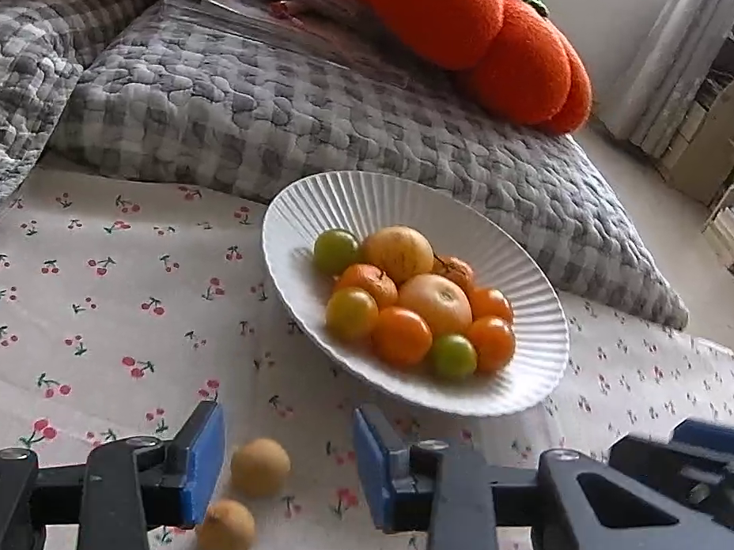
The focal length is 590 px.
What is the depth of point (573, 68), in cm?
54.0
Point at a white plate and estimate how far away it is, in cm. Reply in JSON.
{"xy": [361, 203], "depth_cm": 41.9}
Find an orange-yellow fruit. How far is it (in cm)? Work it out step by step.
Position in the image: (431, 295)
Endpoints: (411, 279), (466, 328)
Apparent size = √((466 − 411)² + (328 − 279)²) = 74 px
Real size ≈ 4.5 cm
Distance = focal length × real size / apparent size = 590 × 4.5 / 74 = 35.9 cm
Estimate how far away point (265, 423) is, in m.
0.300
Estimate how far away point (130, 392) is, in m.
0.291
